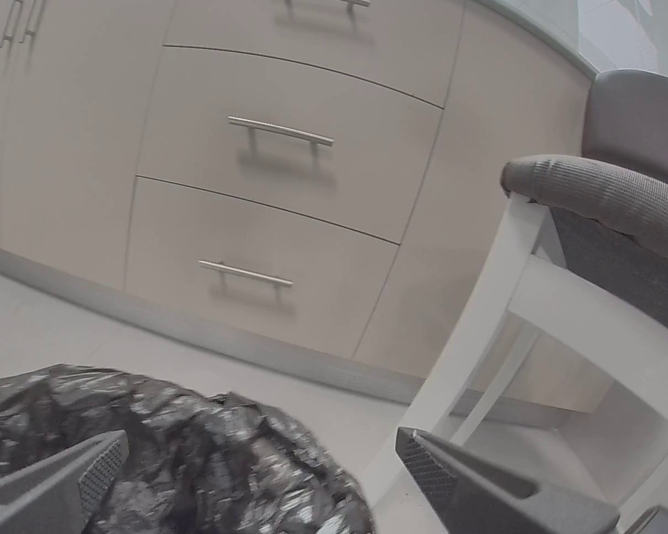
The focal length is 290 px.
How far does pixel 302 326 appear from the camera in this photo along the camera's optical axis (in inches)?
19.40

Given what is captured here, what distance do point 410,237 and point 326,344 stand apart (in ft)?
0.754

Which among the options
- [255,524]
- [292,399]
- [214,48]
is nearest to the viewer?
[255,524]

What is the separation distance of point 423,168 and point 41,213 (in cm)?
70.5

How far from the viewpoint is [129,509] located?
10.1cm

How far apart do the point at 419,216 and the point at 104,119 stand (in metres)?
0.547

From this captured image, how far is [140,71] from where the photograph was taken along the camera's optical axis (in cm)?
34.2

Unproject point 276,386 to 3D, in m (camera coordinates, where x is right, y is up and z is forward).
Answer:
(-0.107, -0.237, 0.534)

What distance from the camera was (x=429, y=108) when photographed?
0.415 metres

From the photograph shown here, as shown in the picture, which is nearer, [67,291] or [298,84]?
[298,84]

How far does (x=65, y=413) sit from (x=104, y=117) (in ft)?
1.594

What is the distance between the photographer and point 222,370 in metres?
0.512

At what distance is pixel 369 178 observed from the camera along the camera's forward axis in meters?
0.436

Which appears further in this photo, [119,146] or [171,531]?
[119,146]

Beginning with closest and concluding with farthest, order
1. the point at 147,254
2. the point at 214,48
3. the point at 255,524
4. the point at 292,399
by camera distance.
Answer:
the point at 255,524 → the point at 214,48 → the point at 147,254 → the point at 292,399

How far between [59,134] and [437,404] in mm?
678

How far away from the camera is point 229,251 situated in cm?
44.3

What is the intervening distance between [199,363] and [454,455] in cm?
53.9

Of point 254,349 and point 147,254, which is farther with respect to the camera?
point 254,349

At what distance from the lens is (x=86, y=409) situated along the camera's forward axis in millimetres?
103

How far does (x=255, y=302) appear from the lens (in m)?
0.472

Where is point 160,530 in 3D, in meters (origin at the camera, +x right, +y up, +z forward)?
(-0.095, -0.162, 0.109)

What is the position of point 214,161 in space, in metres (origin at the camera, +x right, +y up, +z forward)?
(-0.176, 0.167, 0.401)
